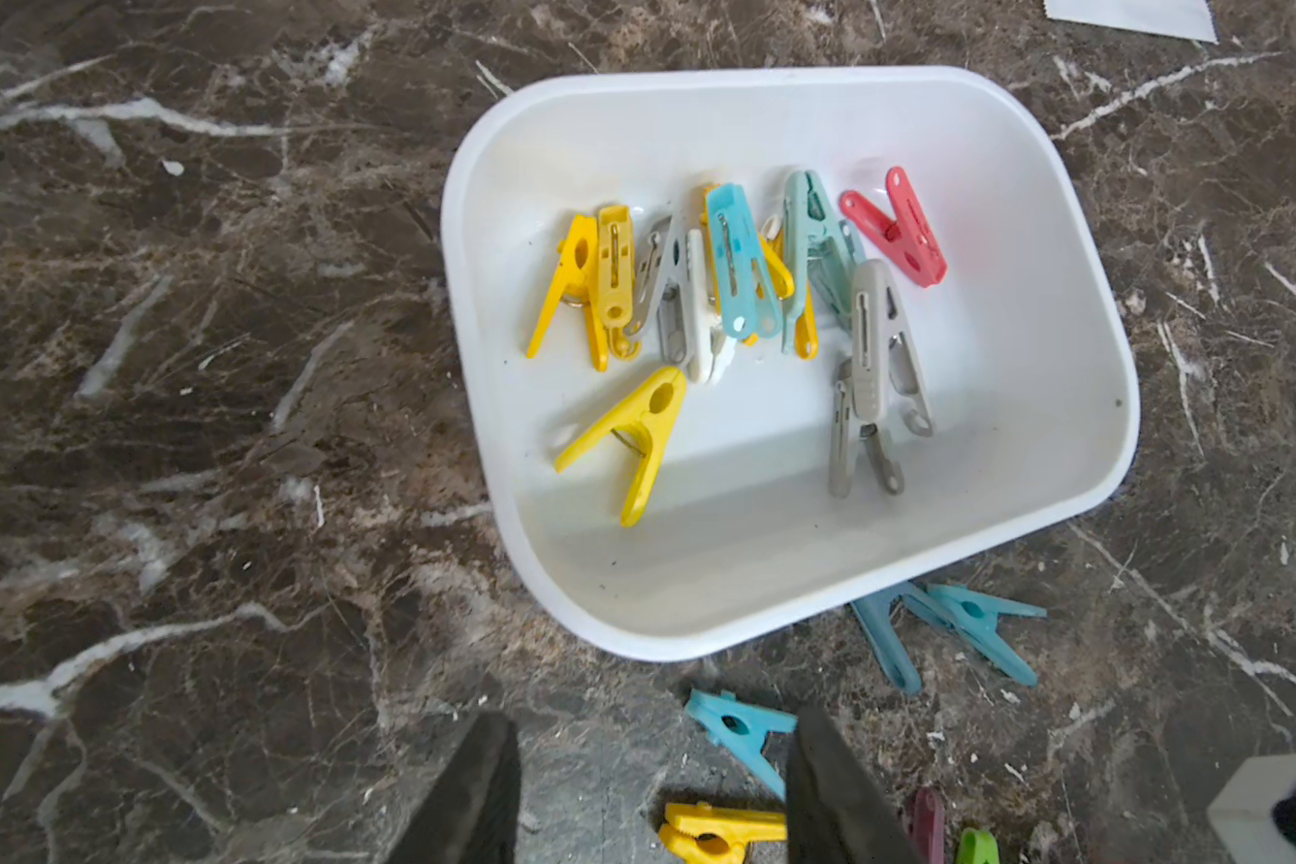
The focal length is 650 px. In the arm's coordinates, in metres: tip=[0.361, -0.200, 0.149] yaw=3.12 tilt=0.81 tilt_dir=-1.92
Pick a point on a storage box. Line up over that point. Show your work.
Storage box: at (1038, 365)
Where the gripper would land: (520, 659)
Error right in the picture: about 0.209 m
Error up in the picture: about 0.108 m
Picture right, in the arm's axes = (cos(yaw), sin(yaw)) = (cos(3.12), sin(3.12)) = (-1.000, 0.022)
Picture up, in the arm's axes = (-sin(yaw), cos(yaw)) = (-0.022, -1.000)
Move = error right * picture right + error up * picture up = 0.209 * (-1.000, 0.022) + 0.108 * (-0.022, -1.000) = (-0.211, -0.103) m
New position = tip + move = (0.361, -0.200) + (-0.211, -0.103) = (0.150, -0.303) m
Distance to move = sqrt((-0.211)^2 + (-0.103)^2) = 0.235 m
Lined up to begin with (within 0.02 m)? 0.235 >= 0.02, so no
